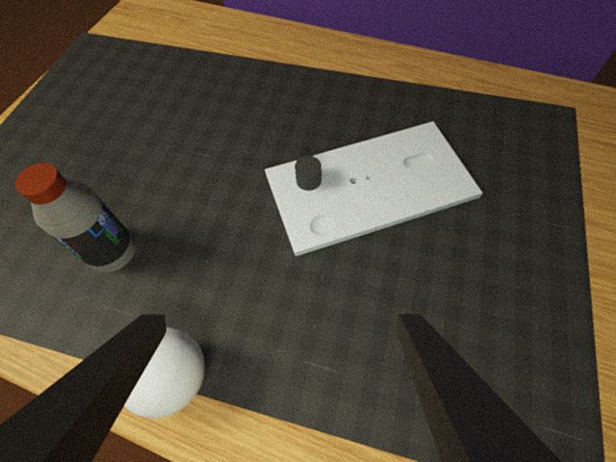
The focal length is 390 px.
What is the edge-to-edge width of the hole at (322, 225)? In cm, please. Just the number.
2.5
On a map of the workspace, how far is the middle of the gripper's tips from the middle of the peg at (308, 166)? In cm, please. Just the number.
21.9
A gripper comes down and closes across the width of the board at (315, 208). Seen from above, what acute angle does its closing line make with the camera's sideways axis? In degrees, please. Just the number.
75
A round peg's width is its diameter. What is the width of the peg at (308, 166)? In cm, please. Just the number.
2.8
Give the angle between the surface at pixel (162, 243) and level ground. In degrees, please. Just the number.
0
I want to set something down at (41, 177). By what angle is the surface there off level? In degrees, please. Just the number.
0
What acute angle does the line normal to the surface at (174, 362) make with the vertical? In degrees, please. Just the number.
37
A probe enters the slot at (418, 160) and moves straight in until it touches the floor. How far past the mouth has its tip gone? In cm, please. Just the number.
0.5
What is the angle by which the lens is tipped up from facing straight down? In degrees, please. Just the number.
29
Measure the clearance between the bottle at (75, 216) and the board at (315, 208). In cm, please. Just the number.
15.1
